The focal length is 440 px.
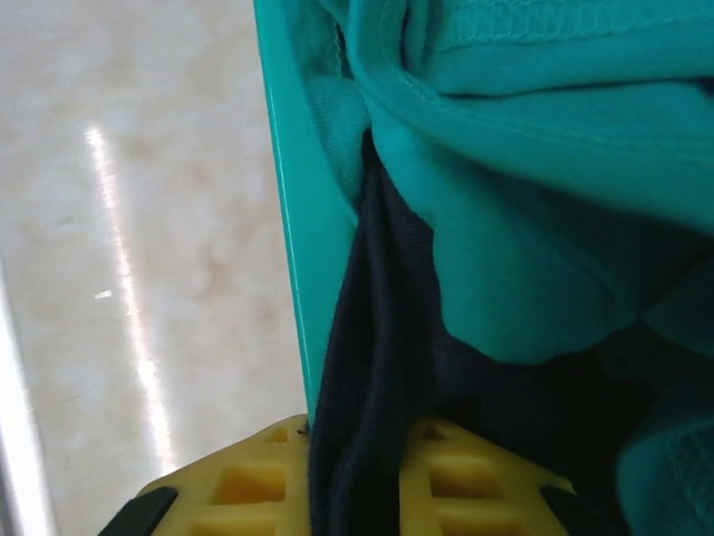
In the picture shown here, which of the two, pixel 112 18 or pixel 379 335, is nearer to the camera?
pixel 379 335

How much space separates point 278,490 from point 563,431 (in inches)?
2.54

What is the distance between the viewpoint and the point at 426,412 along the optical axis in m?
0.088

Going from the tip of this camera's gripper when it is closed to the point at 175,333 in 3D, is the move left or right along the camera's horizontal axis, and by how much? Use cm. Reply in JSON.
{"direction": "left", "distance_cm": 7.7}

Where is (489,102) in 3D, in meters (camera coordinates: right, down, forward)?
(0.027, -0.035, 0.089)

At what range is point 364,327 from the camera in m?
0.079

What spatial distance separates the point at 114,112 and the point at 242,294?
0.309 feet

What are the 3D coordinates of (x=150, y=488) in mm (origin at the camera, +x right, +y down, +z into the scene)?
(-31, 32, 64)

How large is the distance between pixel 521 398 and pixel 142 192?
6.54 inches

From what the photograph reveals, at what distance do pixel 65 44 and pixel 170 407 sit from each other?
0.159 meters

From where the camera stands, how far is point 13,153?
18.1cm

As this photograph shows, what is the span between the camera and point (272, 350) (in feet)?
0.612

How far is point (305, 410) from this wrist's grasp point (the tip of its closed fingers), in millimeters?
99

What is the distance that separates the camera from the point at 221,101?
18.8 cm

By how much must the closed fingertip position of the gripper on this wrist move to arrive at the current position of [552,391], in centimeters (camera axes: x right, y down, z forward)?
(4.3, -0.9, 0.5)

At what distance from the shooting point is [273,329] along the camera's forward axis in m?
0.187

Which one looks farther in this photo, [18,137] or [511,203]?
[18,137]

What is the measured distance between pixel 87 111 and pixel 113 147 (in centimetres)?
1.9

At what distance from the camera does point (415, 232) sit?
0.090 metres

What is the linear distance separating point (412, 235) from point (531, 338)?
0.031 meters

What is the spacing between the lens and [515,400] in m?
0.097

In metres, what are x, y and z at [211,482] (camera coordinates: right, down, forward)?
(-0.022, 0.031, 0.065)

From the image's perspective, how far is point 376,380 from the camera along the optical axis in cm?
7.2

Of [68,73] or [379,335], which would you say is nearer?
[379,335]

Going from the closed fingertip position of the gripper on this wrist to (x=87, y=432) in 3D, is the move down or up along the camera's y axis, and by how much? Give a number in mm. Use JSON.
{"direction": "down", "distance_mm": 31}
